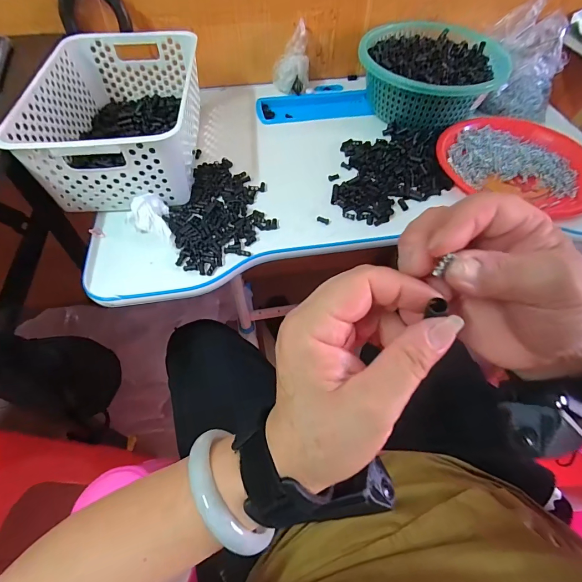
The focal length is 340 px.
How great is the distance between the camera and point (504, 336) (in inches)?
7.53

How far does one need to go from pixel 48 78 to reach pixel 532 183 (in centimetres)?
72.5

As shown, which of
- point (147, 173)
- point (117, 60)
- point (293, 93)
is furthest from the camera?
point (293, 93)

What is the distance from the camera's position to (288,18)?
0.628m

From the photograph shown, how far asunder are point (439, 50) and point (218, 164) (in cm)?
39.9

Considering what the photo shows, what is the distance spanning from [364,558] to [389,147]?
1.714ft

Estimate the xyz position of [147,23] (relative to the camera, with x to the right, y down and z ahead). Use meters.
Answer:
(-0.249, -0.466, 0.596)

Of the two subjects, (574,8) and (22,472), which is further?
(574,8)

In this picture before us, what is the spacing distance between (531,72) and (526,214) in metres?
0.626

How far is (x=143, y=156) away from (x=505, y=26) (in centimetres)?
68.3

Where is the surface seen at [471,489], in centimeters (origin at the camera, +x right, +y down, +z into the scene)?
(16.4, 18.0, 31.0)

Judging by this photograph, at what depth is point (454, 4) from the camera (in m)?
0.749

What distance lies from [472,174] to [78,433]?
0.918 m

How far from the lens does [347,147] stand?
21.88 inches

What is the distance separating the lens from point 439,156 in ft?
1.705

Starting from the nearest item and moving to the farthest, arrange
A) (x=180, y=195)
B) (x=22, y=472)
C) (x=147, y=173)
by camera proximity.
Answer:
1. (x=147, y=173)
2. (x=180, y=195)
3. (x=22, y=472)

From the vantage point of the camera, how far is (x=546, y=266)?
155mm

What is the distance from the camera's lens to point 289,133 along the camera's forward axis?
59.2 centimetres

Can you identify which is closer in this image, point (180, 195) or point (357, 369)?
point (357, 369)

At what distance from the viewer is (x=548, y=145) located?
1.782 feet

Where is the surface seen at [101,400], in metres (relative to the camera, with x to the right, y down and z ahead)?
(-0.409, 0.236, 0.740)

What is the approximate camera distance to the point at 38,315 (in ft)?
2.742

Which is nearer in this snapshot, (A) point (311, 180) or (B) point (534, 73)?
(A) point (311, 180)
